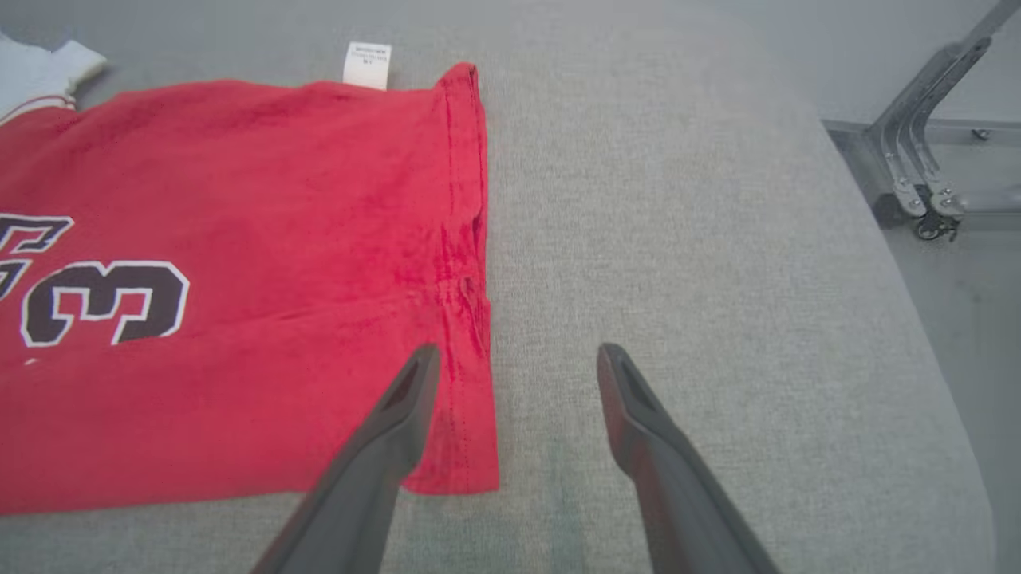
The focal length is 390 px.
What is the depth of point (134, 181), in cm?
20.2
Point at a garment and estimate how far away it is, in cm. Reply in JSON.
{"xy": [242, 220], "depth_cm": 19.3}
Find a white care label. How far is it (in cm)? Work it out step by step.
Location: (367, 62)
Edges: (344, 62), (388, 67)
Span in pixels = √((388 − 344)² + (67 − 62)²) = 44 px
Actual span ≈ 2.6 cm
Depth = focal length × actual span / span in pixels = 390 × 2.6 / 44 = 23.0 cm
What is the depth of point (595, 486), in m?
0.16
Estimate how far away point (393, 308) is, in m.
0.17
